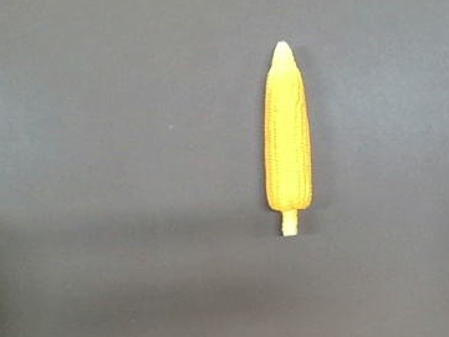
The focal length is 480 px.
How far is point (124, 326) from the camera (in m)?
0.593
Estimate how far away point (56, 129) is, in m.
0.557
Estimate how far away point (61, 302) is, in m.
0.590
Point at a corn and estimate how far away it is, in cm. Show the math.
Pixel: (287, 136)
Edge pixels: (288, 46), (288, 235)
Apparent size = 235 - 46 = 189 px
Real size ~ 20.4 cm
Depth = focal length * real size / apparent size = 480 * 20.4 / 189 = 51.8 cm
